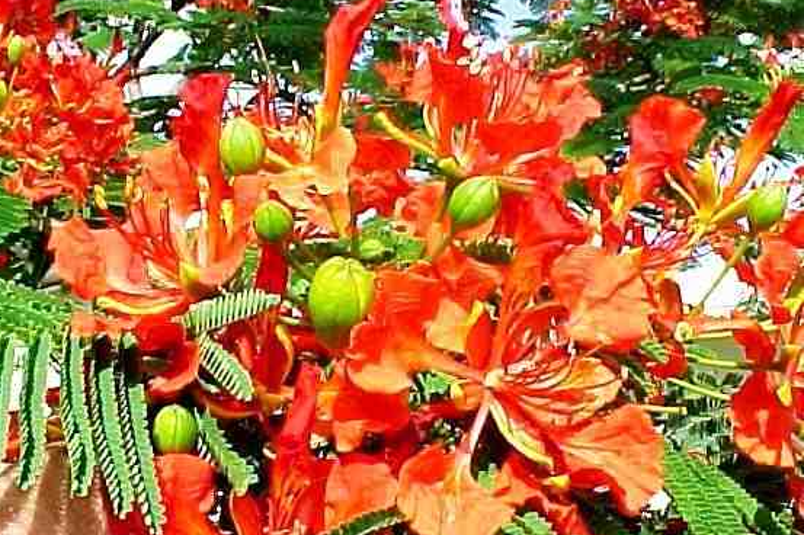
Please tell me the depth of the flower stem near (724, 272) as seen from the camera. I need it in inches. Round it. Close to 28 in.
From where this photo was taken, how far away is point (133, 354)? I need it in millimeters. Its depth is about 628 mm.
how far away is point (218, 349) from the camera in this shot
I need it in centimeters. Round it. I'd estimate 62 cm.
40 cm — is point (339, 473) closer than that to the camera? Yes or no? No.
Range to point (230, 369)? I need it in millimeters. Maybe 615 mm.
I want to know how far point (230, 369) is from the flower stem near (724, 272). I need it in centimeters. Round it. It's about 21 cm.
